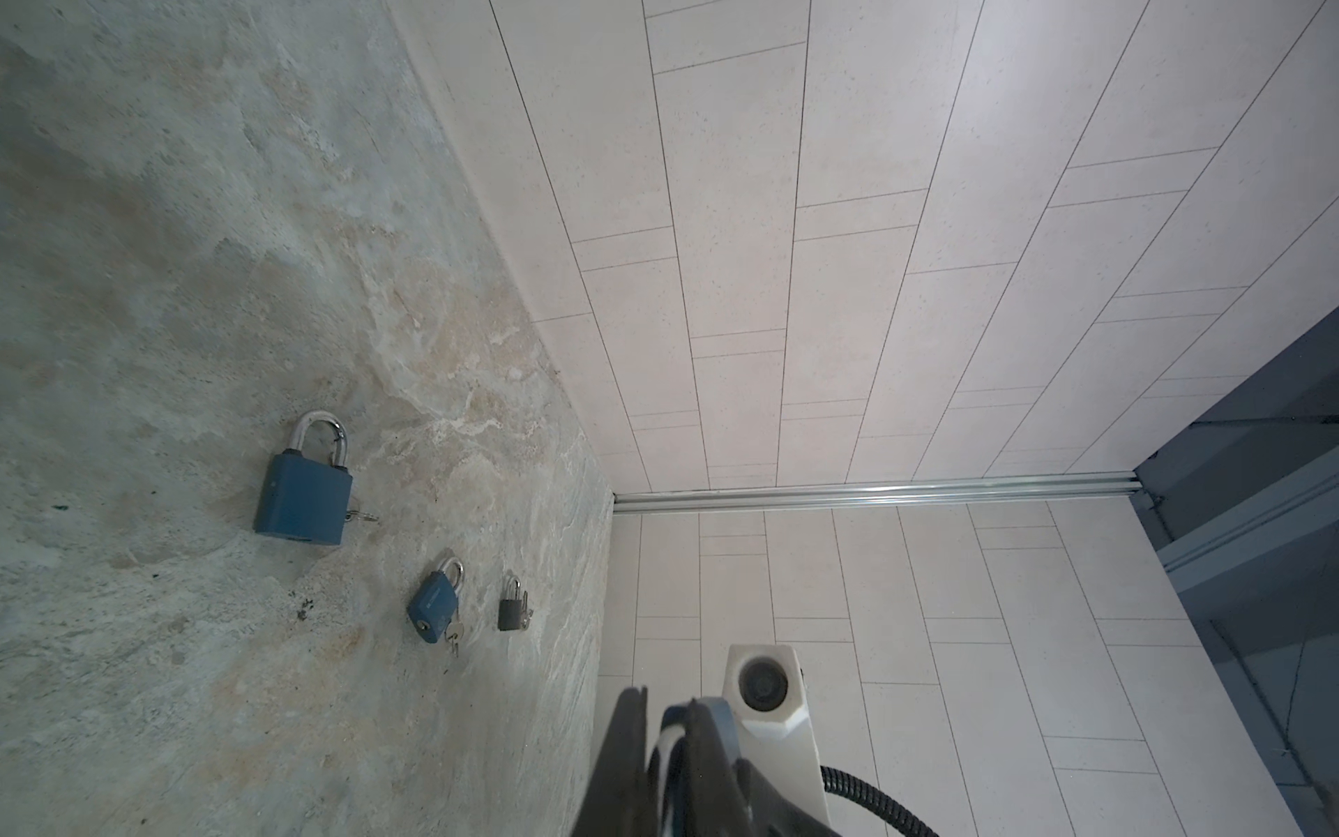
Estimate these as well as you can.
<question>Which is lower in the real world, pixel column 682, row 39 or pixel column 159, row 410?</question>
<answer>pixel column 159, row 410</answer>
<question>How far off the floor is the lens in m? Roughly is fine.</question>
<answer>0.24</answer>
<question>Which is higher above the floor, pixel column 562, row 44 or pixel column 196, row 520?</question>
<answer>pixel column 562, row 44</answer>
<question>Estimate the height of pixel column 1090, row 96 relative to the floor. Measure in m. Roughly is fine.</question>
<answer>0.56</answer>
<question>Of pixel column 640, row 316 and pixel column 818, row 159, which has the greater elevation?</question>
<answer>pixel column 818, row 159</answer>
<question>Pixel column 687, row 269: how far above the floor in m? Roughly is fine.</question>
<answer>0.20</answer>
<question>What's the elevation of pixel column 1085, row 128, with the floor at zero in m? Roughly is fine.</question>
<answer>0.57</answer>
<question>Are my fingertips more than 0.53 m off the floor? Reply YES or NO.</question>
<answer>NO</answer>
